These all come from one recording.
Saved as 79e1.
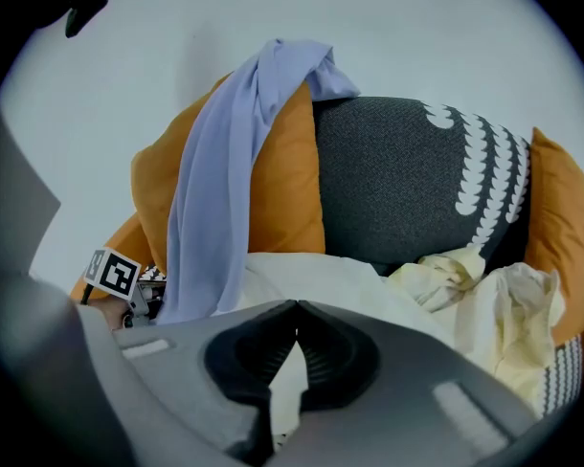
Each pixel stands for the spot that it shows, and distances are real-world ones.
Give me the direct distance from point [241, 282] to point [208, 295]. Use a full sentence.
The 3D distance between point [241, 282] and point [208, 295] comes to 6 centimetres.
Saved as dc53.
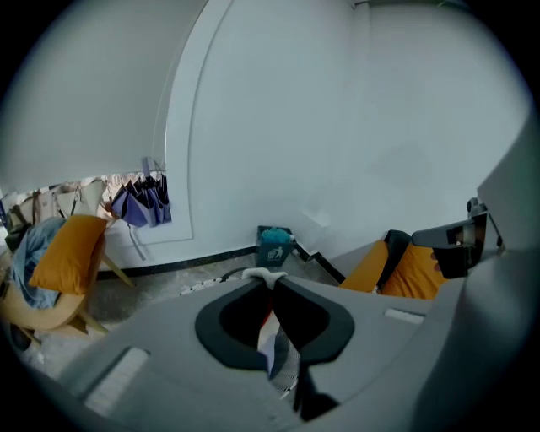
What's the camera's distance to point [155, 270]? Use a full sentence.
In camera coordinates, point [155, 270] has a depth of 62 centimetres.
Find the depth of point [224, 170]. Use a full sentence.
From where the picture was taken, point [224, 170] is about 59 centimetres away.
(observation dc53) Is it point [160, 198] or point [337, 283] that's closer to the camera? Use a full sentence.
Of point [160, 198] and point [337, 283], the camera is closer to point [160, 198].
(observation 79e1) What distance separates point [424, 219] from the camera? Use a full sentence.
The distance from the camera to point [424, 219] is 18 centimetres.
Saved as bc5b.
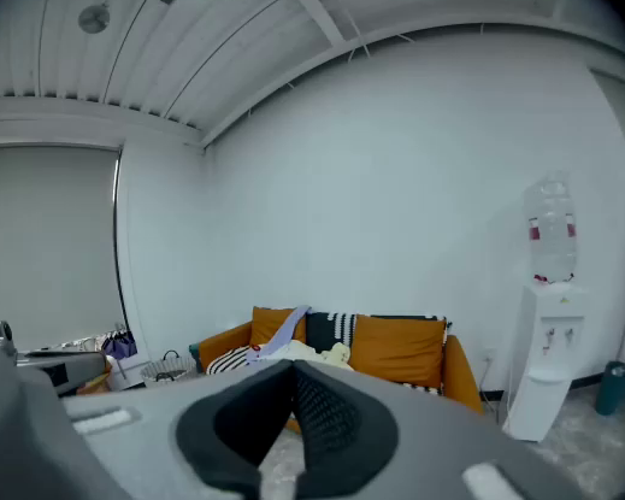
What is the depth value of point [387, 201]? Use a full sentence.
Relative to the camera, point [387, 201] sits at a depth of 114 centimetres.
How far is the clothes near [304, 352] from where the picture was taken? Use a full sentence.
The range from the camera to the clothes near [304, 352] is 114 centimetres.
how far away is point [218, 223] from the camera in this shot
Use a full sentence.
The estimated depth of point [218, 223] from the camera is 201 centimetres.
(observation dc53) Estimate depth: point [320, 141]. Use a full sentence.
Point [320, 141] is at a depth of 80 centimetres.
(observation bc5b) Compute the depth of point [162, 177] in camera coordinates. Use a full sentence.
The picture puts point [162, 177] at a depth of 159 centimetres.
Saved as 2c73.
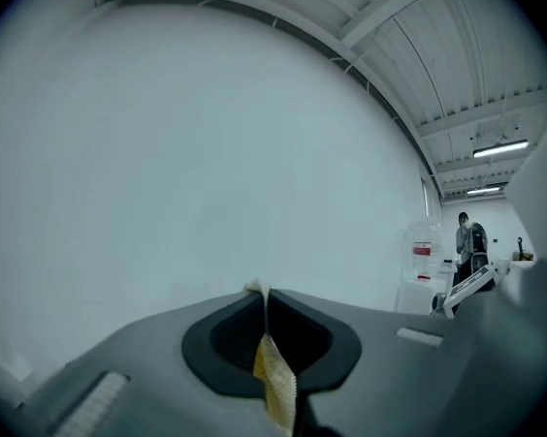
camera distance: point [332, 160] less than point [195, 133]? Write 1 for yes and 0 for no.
0
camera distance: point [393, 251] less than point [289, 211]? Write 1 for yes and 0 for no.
0
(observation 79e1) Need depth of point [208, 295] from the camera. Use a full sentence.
The picture puts point [208, 295] at a depth of 15 centimetres.
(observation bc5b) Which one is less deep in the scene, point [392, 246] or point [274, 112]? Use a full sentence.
Measured from the camera, the closer of point [392, 246] and point [274, 112] is point [392, 246].
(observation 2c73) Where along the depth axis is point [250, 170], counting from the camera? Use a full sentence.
The distance from the camera to point [250, 170] is 49 centimetres.
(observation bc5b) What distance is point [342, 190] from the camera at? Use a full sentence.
Point [342, 190] appears at a camera distance of 129 centimetres.
